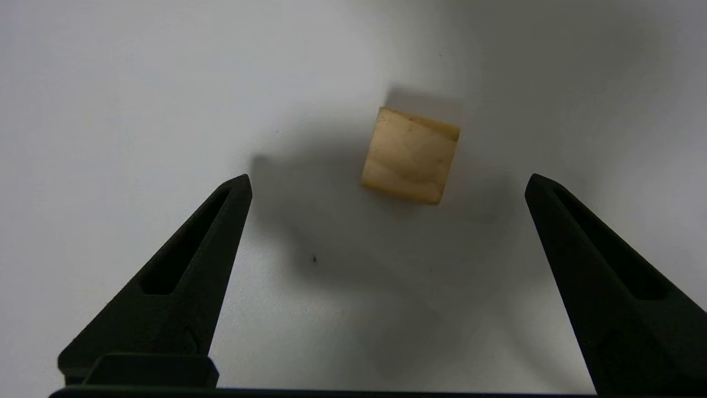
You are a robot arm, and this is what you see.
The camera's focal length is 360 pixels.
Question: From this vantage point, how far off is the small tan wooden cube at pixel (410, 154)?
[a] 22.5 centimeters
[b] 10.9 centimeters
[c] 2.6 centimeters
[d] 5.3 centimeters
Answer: [b] 10.9 centimeters

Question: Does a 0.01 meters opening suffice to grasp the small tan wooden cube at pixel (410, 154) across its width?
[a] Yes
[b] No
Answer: [b] No

